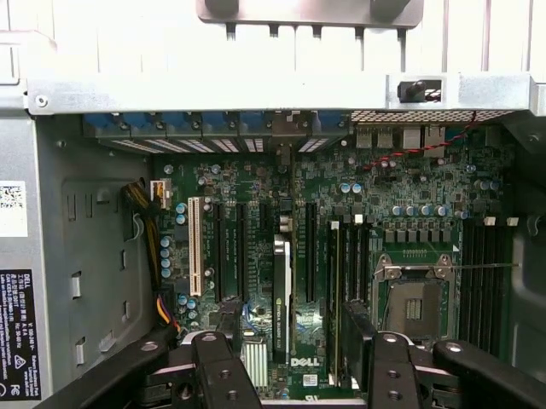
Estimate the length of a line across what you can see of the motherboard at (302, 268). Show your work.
Real span ≈ 31.4 cm
Edges: (165, 285), (507, 244)
Apparent span = sqrt((507 - 165)^2 + (285 - 244)^2) = 344 px
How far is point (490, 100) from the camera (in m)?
0.149
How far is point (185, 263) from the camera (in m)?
0.302
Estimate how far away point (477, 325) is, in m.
0.309
